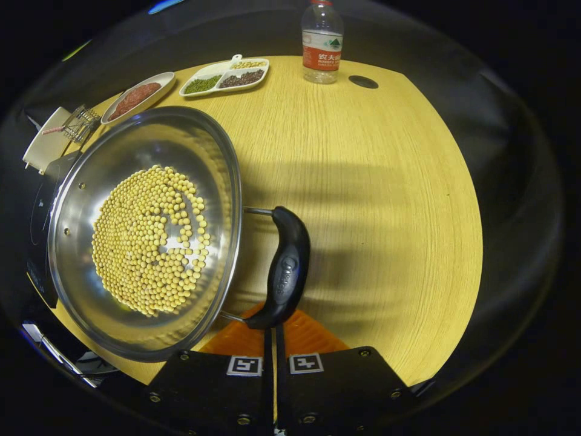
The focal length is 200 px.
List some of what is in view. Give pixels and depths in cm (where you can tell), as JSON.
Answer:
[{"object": "steel pot", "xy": [145, 236], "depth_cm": 16.9}, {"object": "wooden table", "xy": [376, 181], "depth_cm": 19.7}, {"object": "black induction cooktop", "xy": [40, 211]}]

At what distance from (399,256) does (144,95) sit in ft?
1.839

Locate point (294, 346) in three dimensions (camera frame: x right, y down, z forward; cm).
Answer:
(0.5, 7.8, 8.3)

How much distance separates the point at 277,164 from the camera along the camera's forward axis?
0.665ft

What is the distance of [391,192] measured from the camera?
0.193m

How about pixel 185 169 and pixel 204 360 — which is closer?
pixel 204 360

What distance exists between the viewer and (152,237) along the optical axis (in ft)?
0.554

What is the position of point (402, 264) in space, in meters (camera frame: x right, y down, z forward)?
(0.116, 0.052, 0.170)

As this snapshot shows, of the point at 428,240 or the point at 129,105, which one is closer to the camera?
the point at 428,240

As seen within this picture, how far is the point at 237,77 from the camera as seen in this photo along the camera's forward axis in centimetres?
24.7

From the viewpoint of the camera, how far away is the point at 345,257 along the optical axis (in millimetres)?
173

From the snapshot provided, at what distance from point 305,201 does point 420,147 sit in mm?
202

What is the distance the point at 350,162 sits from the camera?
0.204 m

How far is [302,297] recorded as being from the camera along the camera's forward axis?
0.161 m

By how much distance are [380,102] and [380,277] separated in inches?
11.75

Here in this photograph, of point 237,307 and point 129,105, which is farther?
point 129,105

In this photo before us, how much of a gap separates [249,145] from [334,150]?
99mm

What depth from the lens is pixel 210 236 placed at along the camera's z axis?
0.171 metres
